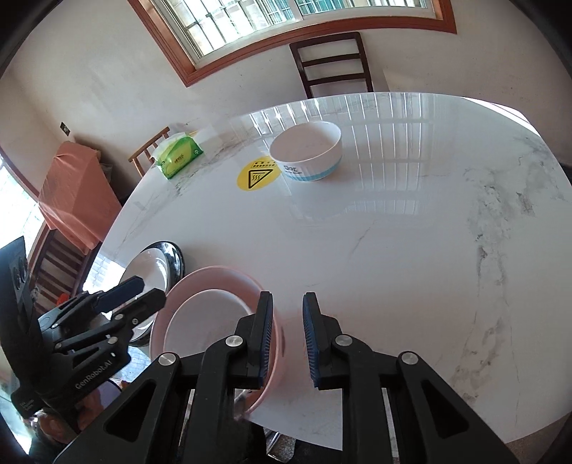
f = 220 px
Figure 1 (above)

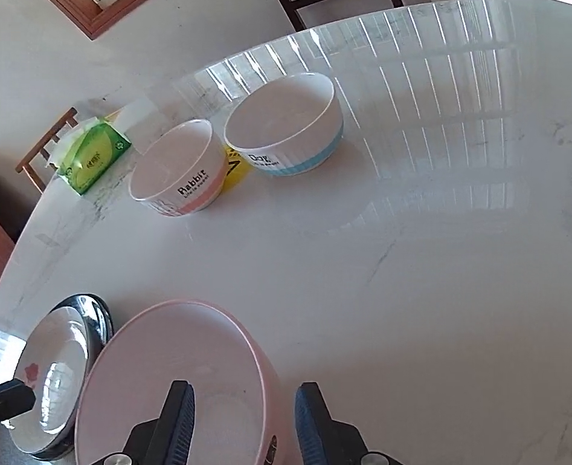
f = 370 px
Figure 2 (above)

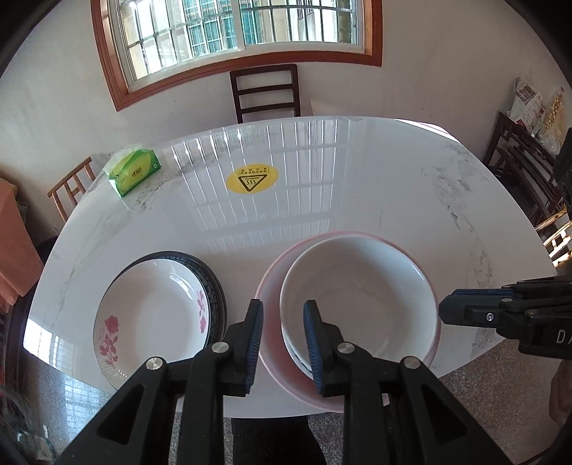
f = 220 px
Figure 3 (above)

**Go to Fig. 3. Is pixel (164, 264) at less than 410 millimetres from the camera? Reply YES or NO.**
YES.

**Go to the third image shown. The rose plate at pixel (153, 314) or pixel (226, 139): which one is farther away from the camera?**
Pixel (226, 139).

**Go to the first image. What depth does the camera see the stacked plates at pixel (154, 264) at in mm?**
342 millimetres.

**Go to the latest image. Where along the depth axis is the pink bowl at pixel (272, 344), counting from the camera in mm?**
137 millimetres.

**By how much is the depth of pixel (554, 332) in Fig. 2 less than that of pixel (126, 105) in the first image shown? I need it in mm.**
948 millimetres.

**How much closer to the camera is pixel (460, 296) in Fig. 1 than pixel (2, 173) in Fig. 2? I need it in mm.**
1693 millimetres.

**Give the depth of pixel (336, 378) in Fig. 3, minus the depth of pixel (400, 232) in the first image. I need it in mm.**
-175 millimetres.

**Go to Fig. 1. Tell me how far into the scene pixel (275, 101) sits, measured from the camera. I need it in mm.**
1059 millimetres.

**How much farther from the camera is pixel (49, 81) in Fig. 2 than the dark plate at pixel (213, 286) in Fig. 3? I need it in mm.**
1082 millimetres.

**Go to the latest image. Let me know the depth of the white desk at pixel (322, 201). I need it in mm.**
344 millimetres.

